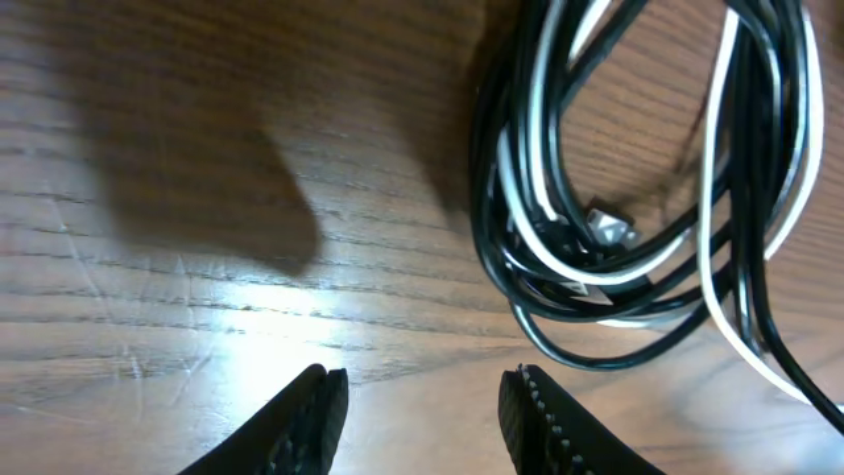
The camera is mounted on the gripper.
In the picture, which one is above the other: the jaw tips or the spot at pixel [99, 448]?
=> the jaw tips
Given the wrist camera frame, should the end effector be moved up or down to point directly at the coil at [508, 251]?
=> up
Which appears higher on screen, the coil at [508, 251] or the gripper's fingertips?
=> the coil at [508, 251]
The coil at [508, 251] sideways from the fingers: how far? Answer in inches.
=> 0.9 inches right
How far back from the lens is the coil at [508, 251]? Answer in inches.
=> 4.6 inches
